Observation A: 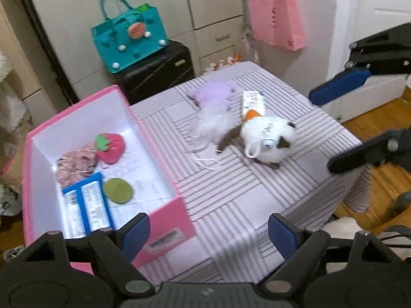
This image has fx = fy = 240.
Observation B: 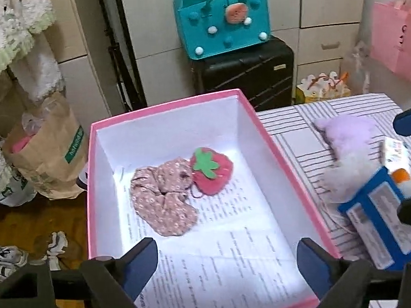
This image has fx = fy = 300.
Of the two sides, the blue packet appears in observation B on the right.
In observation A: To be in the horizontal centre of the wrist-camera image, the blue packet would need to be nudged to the right.
